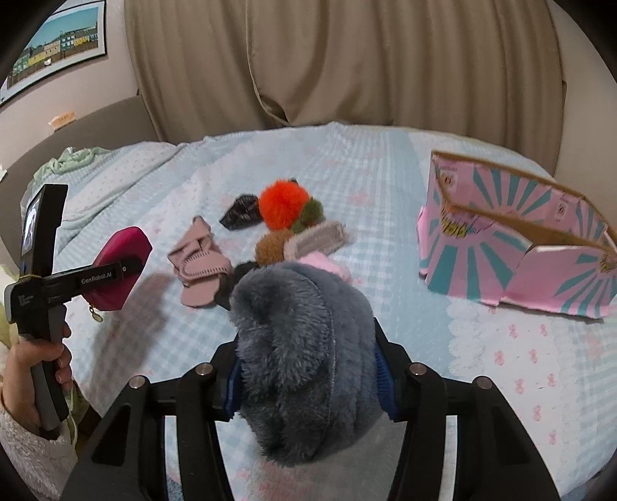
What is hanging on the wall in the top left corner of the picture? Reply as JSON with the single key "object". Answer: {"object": "framed picture"}
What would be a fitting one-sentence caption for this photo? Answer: A gripper holds a fluffy item above a bed scattered with small soft things while a hand holds another device at the left.
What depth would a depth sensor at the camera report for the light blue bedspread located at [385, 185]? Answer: roughly 0.410 m
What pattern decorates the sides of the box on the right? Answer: Pink and teal sunburst rays
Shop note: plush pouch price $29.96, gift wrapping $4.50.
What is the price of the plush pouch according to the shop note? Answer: The plush pouch is priced at $29.96.
